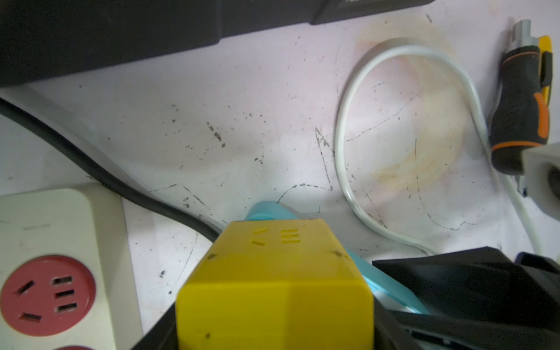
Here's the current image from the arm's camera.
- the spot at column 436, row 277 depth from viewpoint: 0.131 metres
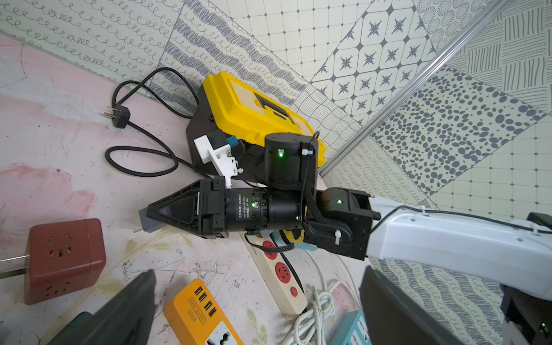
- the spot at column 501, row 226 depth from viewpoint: 0.255 metres
